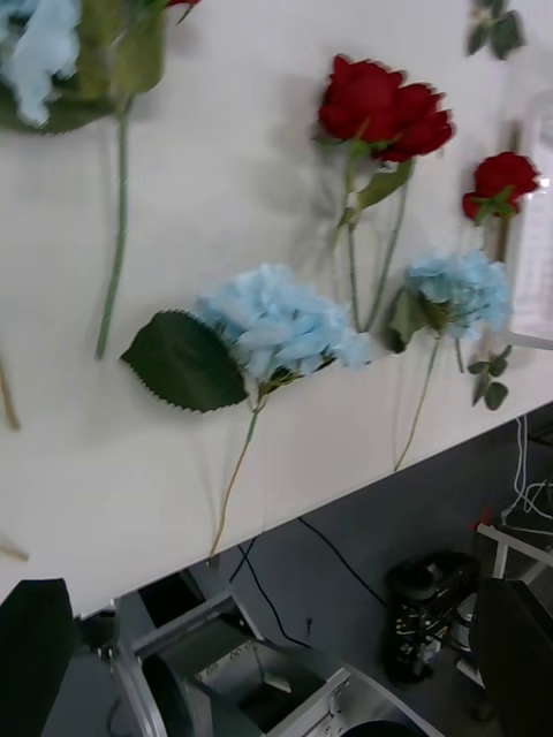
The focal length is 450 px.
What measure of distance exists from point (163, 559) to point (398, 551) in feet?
6.354

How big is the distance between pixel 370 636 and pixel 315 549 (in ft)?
2.449

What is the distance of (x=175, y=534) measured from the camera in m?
0.422

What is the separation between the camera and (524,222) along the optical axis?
66.3cm

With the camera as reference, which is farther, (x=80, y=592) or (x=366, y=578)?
(x=366, y=578)

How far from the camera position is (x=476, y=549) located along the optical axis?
266.1 cm

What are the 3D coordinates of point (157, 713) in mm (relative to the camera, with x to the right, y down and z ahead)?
(-147, 435, 562)

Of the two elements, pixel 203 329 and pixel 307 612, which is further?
pixel 307 612

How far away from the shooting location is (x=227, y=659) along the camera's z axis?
0.601m

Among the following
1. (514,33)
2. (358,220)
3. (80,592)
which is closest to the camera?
(80,592)

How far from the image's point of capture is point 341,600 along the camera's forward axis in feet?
6.225

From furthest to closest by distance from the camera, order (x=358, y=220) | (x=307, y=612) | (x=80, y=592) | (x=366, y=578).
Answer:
(x=366, y=578), (x=307, y=612), (x=358, y=220), (x=80, y=592)

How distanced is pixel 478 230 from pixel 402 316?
0.817 feet

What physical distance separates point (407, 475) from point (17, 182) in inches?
78.65

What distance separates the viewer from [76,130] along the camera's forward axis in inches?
12.08

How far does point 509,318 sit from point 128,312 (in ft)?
1.945

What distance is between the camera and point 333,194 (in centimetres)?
46.7

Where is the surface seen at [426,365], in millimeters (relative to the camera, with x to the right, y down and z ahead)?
(217, -4, 641)

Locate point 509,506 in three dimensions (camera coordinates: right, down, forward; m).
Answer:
(1.505, 0.880, 2.863)

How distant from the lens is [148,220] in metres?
0.350

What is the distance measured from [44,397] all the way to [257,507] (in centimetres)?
25.1

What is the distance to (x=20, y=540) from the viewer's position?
0.333 meters

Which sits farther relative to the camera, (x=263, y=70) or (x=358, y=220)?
(x=358, y=220)
